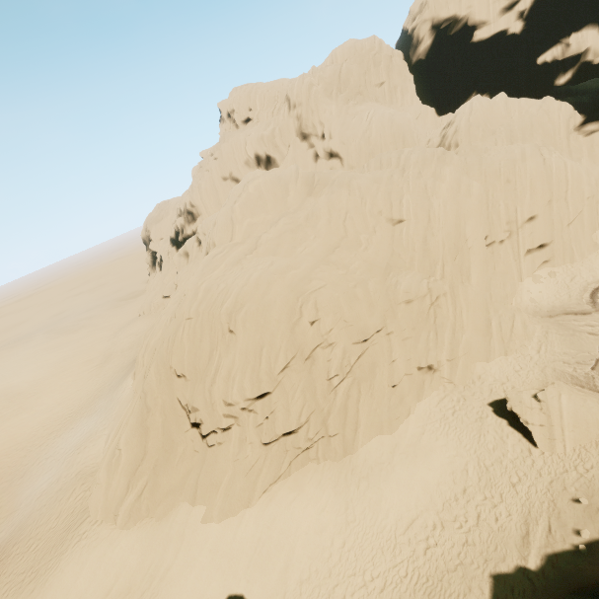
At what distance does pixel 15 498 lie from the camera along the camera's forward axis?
21.8 m

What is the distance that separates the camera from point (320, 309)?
683 inches

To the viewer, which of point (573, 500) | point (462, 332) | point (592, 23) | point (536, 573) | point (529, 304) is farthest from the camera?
point (592, 23)

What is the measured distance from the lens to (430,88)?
45.4 m

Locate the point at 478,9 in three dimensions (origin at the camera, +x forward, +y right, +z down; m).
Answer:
(37.84, 21.72, -35.30)

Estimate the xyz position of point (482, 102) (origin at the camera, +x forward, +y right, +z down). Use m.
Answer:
(34.41, 20.12, -21.77)

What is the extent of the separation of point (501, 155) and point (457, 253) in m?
12.1

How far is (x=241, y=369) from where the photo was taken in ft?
51.9

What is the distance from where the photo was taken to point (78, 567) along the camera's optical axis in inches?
607

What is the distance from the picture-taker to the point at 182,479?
17.1m

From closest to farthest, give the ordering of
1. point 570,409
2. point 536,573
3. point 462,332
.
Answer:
1. point 536,573
2. point 570,409
3. point 462,332

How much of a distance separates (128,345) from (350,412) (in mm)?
31338

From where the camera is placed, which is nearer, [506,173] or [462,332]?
[462,332]

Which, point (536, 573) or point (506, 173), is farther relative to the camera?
point (506, 173)

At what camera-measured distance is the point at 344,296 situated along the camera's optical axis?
1854cm

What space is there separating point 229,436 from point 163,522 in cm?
514

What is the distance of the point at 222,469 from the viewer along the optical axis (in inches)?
656

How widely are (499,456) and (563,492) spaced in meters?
2.70

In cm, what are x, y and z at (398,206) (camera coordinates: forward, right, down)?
(2536, 797, -750)

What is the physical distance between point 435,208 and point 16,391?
43838mm

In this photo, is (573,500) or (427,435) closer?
(573,500)

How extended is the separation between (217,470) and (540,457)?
1609 cm

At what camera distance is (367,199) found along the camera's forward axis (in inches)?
998
